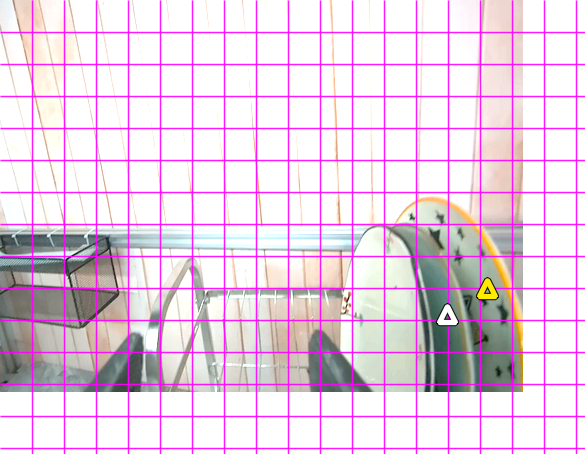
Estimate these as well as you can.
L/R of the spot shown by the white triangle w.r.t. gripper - Right.
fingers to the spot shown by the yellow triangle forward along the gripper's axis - 8.2 cm.
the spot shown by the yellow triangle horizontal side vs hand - Right.
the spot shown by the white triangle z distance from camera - 18.9 cm.
